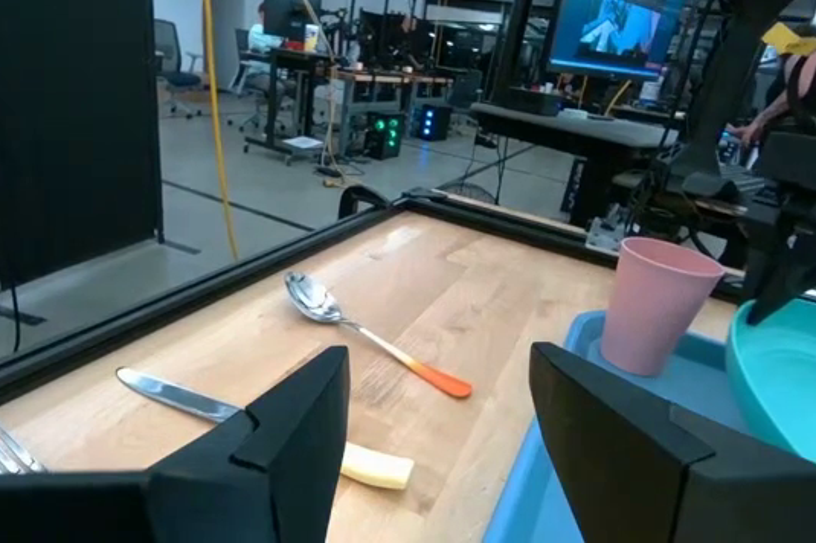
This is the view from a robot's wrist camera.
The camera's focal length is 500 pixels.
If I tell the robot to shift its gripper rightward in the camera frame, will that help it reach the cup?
yes
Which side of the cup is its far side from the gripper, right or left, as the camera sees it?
right
